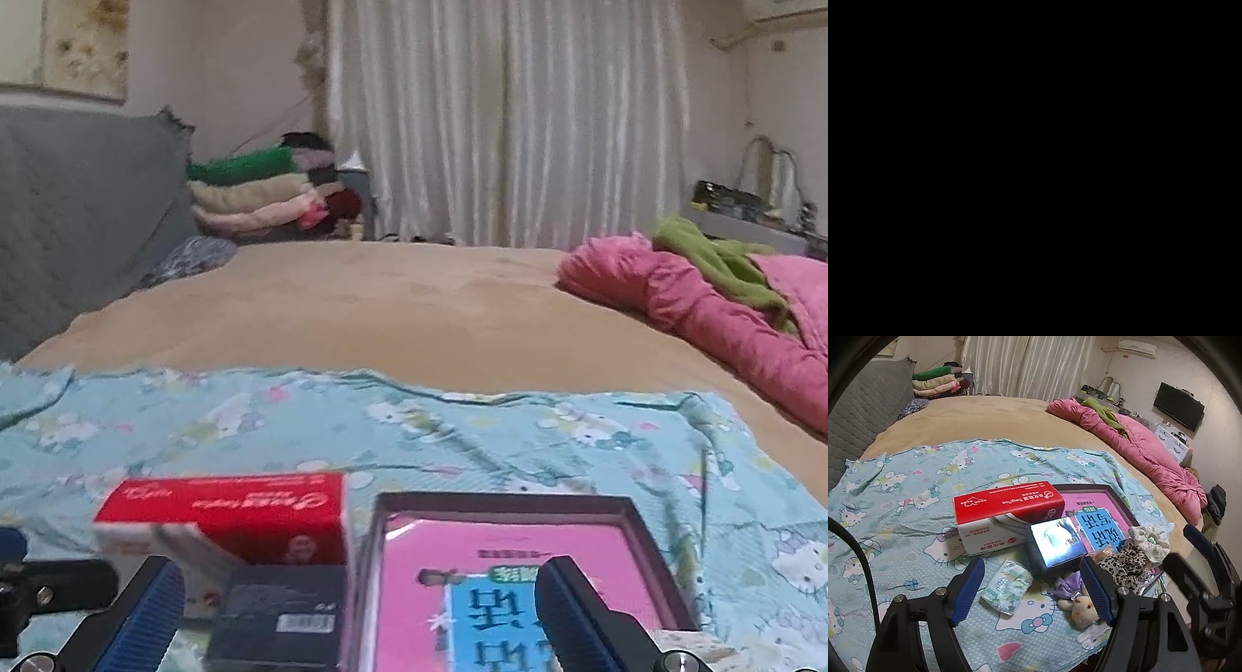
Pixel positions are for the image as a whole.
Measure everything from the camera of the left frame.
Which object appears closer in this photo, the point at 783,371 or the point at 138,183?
the point at 783,371

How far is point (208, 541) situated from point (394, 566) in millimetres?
143

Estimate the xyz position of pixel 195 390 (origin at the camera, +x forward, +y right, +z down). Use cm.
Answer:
(63.7, -29.8, 6.8)

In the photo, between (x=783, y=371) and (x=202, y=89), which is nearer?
(x=783, y=371)

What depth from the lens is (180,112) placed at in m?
2.220

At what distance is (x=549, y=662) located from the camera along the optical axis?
0.262m

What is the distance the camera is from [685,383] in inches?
28.36

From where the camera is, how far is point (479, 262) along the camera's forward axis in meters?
1.539

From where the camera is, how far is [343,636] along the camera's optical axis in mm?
222

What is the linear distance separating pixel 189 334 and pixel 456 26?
2543mm

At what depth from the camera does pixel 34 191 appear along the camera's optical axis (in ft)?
2.886

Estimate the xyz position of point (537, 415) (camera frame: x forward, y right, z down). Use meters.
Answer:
(0.606, 0.155, 0.094)

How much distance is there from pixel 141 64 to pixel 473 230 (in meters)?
1.990

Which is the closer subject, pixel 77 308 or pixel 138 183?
pixel 77 308

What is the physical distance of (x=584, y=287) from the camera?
1.172 metres

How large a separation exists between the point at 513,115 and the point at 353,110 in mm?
901

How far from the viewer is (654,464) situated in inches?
19.42
